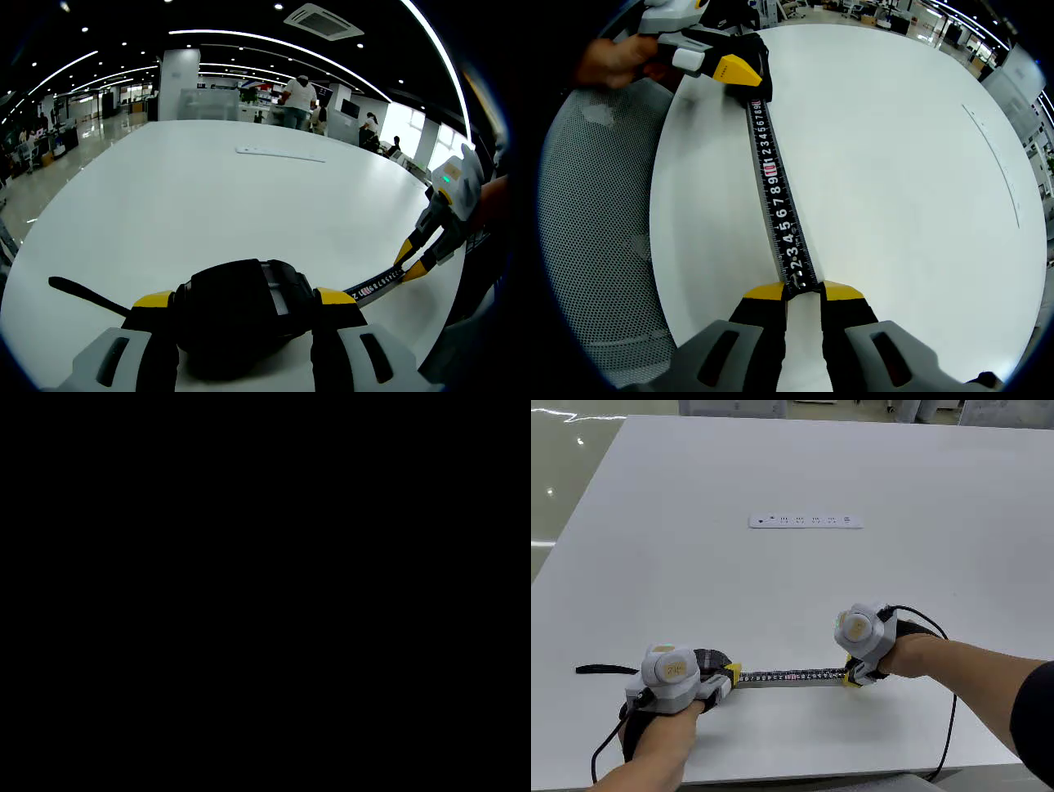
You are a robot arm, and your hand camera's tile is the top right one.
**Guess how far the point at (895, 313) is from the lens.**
Depth: 11 cm.

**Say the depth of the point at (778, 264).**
I'd estimate 13 cm.

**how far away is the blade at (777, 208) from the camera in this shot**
13 cm or so.

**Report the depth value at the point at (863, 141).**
17 cm or so.

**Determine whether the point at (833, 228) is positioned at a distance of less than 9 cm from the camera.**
no

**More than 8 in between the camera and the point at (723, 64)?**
no

